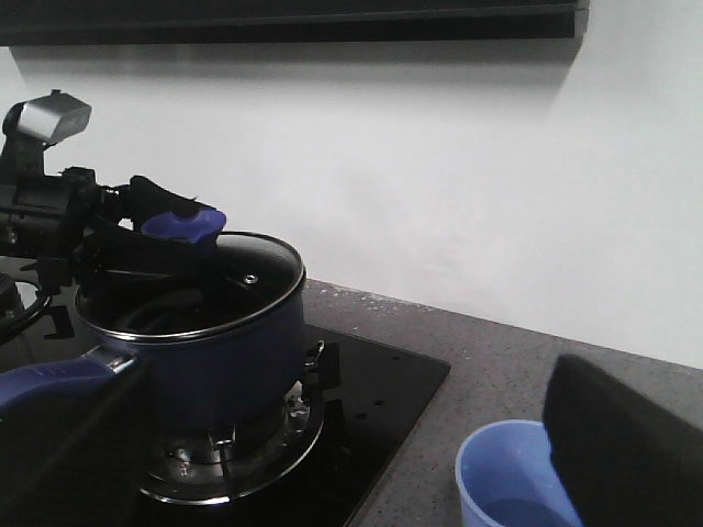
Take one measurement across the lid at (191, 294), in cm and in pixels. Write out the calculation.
Physical size ≈ 15.9 cm
Edge pixels: (98, 330), (298, 254)
Apparent size = √((298 − 98)² + (330 − 254)²) = 214 px
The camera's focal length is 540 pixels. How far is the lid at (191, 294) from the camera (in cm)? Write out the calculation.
Distance = focal length × physical size / apparent size = 540 × 15.9 / 214 = 40.1 cm
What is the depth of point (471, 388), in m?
0.506
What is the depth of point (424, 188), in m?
0.574
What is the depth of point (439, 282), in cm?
61.7
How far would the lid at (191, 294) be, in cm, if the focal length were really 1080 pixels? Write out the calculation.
Distance = focal length × physical size / apparent size = 1080 × 15.9 / 214 = 80.2 cm
